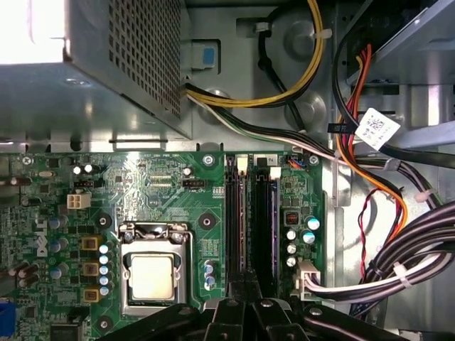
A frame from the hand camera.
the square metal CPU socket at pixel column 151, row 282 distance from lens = 19.3 cm.
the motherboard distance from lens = 20.0 cm.
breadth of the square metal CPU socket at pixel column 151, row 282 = 3.0 cm.
